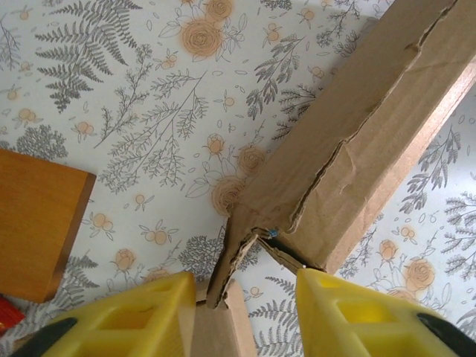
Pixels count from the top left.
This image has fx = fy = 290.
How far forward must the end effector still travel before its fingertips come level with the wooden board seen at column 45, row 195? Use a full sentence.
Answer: The along-axis distance from the fingertips to the wooden board seen at column 45, row 195 works out to 158 millimeters.
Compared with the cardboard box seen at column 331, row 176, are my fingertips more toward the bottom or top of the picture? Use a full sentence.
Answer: The fingertips are closer to the bottom edge than the cardboard box seen at column 331, row 176.
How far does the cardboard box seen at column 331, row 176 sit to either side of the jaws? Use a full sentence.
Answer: Measured sideways from the fingers, the position of the cardboard box seen at column 331, row 176 is 37 millimeters to the right.
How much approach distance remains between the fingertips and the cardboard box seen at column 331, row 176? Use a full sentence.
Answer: The remaining forward travel before the fingers are even with the cardboard box seen at column 331, row 176 is 43 millimeters.
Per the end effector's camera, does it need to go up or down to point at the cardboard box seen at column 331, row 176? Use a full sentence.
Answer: To point straight at the cardboard box seen at column 331, row 176, the robot's hand shifts in its camera picture up.
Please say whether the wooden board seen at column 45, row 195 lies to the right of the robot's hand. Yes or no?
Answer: no
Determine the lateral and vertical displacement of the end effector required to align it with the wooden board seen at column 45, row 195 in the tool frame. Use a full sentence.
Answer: The in-plane displacement from the gripper axis to the wooden board seen at column 45, row 195 amounts to 179 millimeters to the left and 55 millimeters down.
